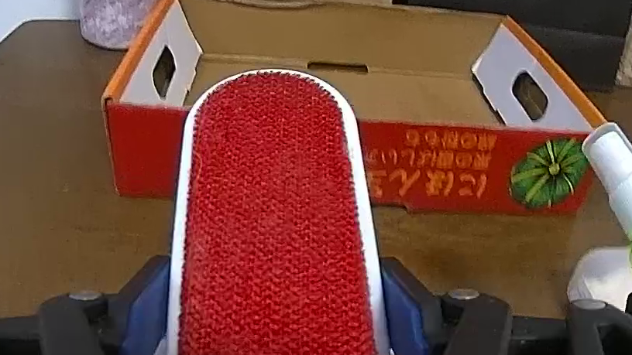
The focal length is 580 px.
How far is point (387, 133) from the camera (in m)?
0.33
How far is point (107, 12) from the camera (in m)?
0.56
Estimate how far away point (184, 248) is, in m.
0.14
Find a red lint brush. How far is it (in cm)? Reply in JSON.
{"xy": [277, 328], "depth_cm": 12.4}
